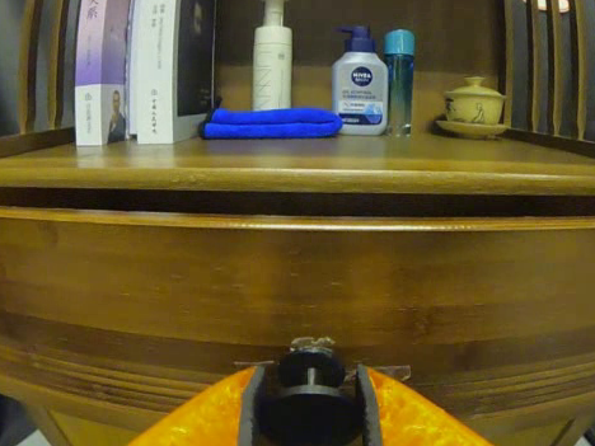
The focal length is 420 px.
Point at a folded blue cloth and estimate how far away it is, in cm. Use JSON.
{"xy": [271, 122], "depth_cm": 38.5}
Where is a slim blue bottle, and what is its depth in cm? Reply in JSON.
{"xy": [399, 75], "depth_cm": 44.2}
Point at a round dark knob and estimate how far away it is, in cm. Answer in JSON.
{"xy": [309, 405], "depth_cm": 11.7}
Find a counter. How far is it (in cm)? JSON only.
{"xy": [312, 169], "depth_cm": 21.8}
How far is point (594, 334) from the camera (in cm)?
15.7
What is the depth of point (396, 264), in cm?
14.6
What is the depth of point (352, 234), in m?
0.144
